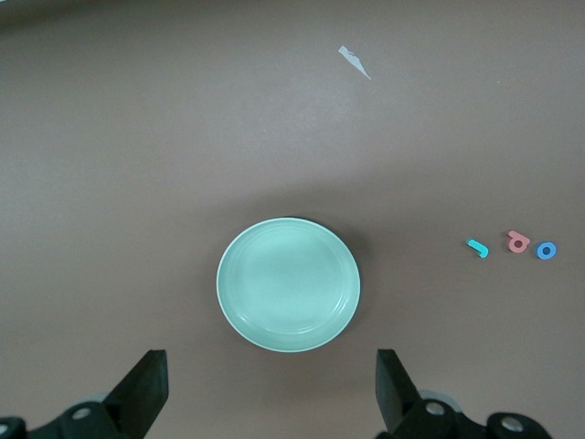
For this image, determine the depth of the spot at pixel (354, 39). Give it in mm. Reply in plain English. Seen from the camera, the spot at pixel (354, 39) lies at a depth of 444 mm.
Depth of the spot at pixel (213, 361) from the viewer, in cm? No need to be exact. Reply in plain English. In camera coordinates, the spot at pixel (213, 361) has a depth of 54 cm.
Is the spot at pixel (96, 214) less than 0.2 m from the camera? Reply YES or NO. NO
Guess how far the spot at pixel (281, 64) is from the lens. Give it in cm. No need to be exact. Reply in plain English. Relative to the camera, the spot at pixel (281, 64) sits at a depth of 45 cm.
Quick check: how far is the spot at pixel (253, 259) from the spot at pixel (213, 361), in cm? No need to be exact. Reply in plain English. Taking depth into account, the spot at pixel (253, 259) and the spot at pixel (213, 361) are 18 cm apart.
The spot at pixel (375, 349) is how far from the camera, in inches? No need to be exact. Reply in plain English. The range from the camera to the spot at pixel (375, 349) is 21 in.
